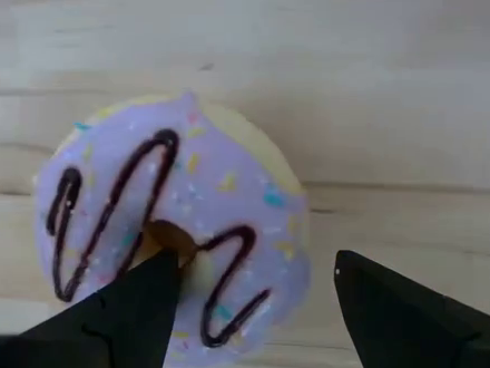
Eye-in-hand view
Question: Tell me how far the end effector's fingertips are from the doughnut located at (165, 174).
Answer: 4.0 centimetres

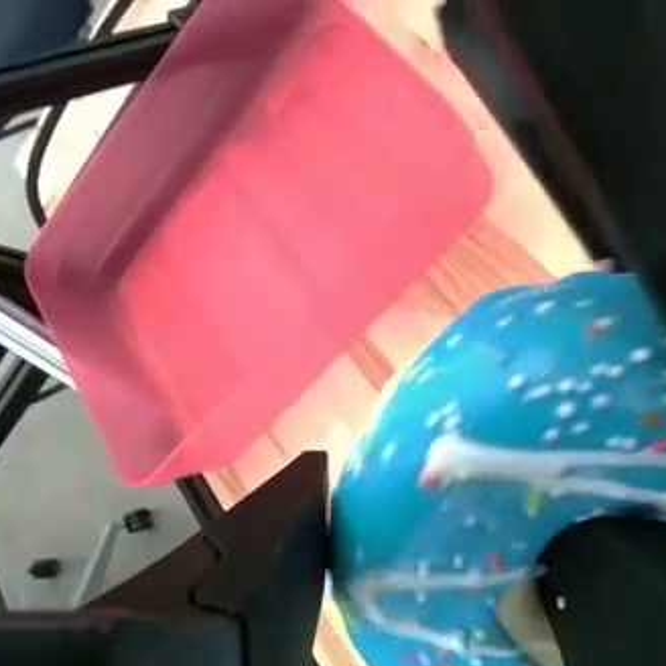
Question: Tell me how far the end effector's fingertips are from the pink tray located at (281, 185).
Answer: 32.5 centimetres

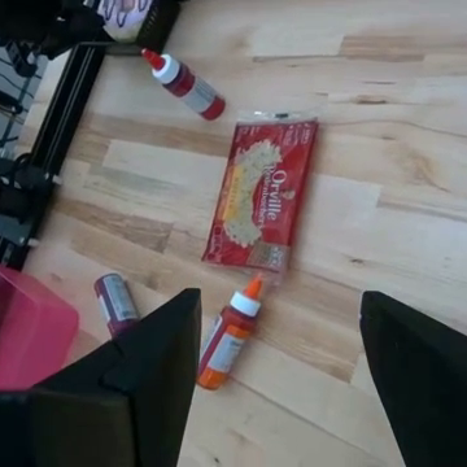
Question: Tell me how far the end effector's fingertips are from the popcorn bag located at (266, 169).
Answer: 34.4 centimetres

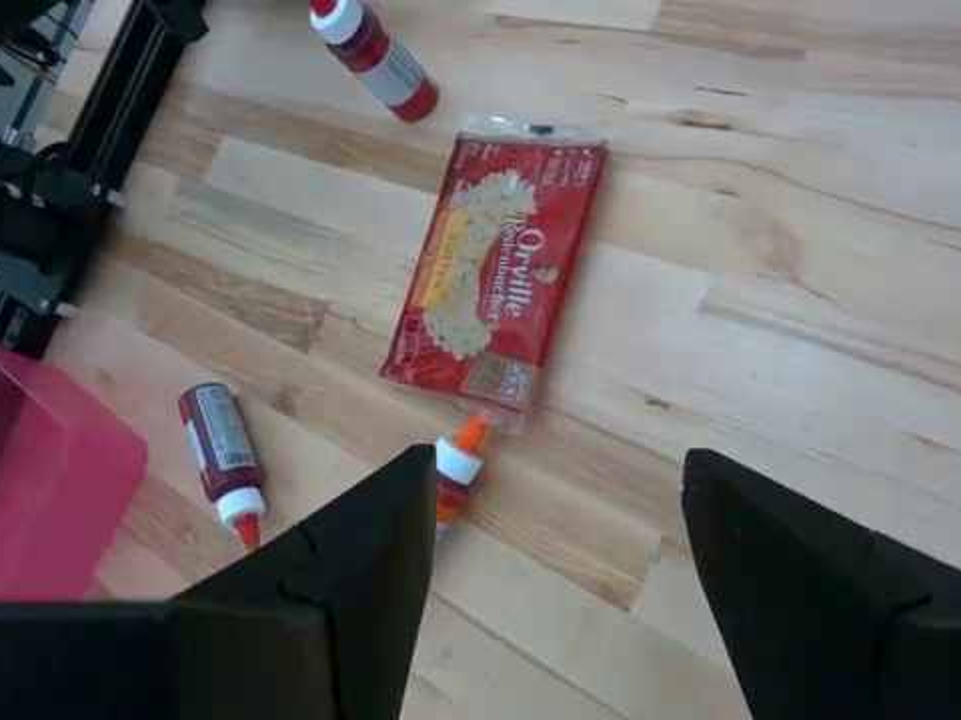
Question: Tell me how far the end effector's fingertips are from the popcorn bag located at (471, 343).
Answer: 26.9 centimetres

